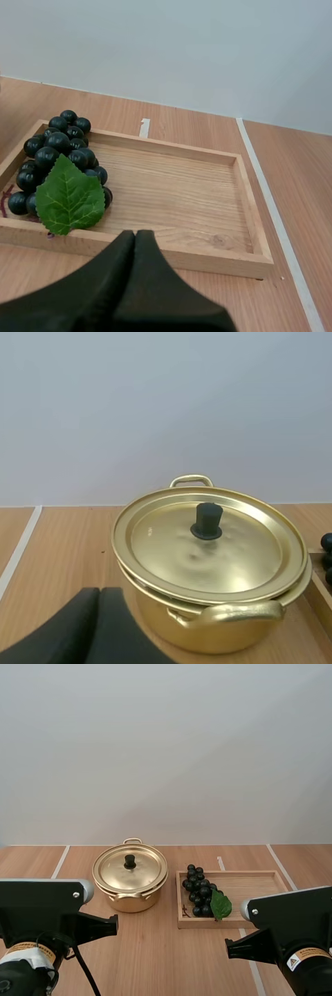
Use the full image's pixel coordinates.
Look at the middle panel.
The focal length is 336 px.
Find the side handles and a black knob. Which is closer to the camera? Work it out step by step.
Side handles: pixel (238, 613), depth ≈ 20.1 cm
Black knob: pixel (207, 520), depth ≈ 28.4 cm
Comparison: 20.1 < 28.4
Closer to the camera: side handles
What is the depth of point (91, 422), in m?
0.444
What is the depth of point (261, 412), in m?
0.438
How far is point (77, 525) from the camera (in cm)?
46.3
